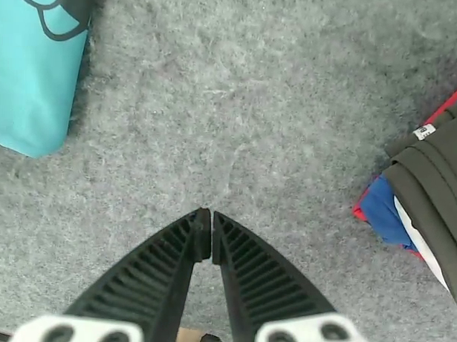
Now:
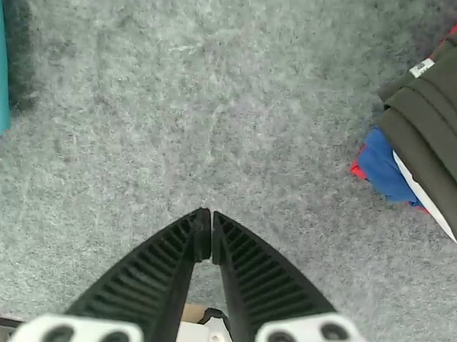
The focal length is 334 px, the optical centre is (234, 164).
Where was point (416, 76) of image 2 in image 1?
[420, 138]
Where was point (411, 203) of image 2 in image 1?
[404, 246]
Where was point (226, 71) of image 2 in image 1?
[251, 115]
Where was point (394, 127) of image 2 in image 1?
[401, 180]
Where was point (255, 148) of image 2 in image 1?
[269, 185]
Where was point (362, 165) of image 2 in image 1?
[363, 208]
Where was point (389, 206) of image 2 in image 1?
[383, 248]
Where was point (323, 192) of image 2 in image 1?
[326, 230]
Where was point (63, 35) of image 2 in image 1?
[110, 69]
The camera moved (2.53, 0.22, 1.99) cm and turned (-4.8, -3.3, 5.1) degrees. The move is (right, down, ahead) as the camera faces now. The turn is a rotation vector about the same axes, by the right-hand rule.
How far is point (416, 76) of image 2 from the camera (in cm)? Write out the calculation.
In image 1: (420, 138)
Lens distortion: small
Corrected for the turn = (420, 138) rotated by (4.8, 3.3, -5.1) degrees = (444, 90)
Parallax in x = 444 - 416 = 28 px
Pixels from centre = 444 - 234 = 210 px
Depth = (focal length * move right - pixels from centre * move ahead) / parallax = (334 * 2.53 - 210 * 1.99) / 28 = (845.02 - 417.9) / 28 = 427.12 / 28 = 15.3 cm
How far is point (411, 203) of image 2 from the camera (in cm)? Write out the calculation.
In image 1: (404, 246)
Lens distortion: small
Corrected for the turn = (404, 246) rotated by (4.8, 3.3, -5.1) degrees = (432, 203)
Parallax in x = 432 - 411 = 21 px
Pixels from centre = 432 - 234 = 198 px
Depth = (focal length * move right - pixels from centre * move ahead) / parallax = (334 * 2.53 - 198 * 1.99) / 21 = (845.02 - 394.02) / 21 = 451 / 21 = 21.5 cm
